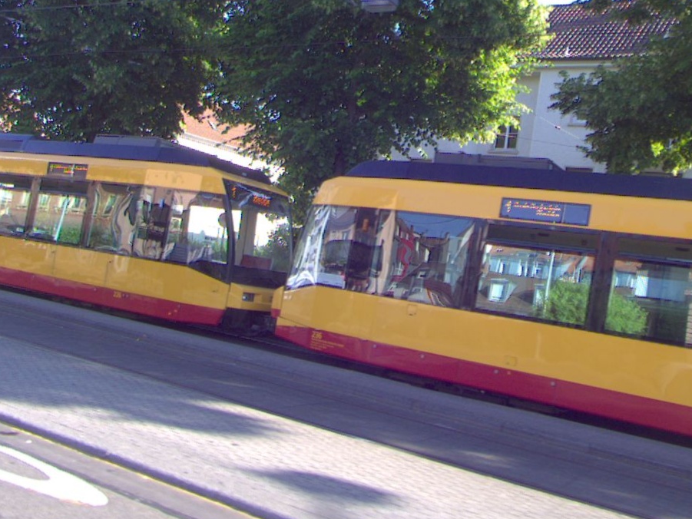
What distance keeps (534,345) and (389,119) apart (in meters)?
9.24

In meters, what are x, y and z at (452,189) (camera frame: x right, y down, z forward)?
(1.55, -0.97, 10.86)

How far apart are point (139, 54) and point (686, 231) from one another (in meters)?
17.3

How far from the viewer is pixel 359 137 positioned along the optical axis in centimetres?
1841

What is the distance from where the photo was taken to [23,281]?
52.0 ft

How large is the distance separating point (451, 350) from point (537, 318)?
1.30 metres

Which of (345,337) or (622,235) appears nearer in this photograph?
(622,235)

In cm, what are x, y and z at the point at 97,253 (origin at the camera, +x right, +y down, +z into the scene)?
(-474, -11, 1472)

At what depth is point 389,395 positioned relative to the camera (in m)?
9.40

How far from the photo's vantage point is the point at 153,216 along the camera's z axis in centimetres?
1414

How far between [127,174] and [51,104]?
36.8 feet

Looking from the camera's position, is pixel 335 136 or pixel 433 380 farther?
pixel 335 136

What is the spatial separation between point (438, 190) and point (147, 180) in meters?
6.01

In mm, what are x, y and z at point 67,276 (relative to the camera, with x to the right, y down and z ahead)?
(-5445, 329, 15131)

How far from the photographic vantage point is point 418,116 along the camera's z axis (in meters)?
18.3

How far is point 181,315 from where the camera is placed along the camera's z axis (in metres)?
13.6

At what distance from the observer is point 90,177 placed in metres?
15.1

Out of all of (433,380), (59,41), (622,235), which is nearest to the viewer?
(622,235)

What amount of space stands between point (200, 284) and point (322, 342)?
9.51 ft

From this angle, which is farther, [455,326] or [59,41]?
[59,41]

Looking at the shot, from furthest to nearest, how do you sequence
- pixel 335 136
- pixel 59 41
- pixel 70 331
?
pixel 59 41, pixel 335 136, pixel 70 331

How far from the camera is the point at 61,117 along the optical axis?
2407 centimetres

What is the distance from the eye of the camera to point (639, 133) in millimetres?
15539
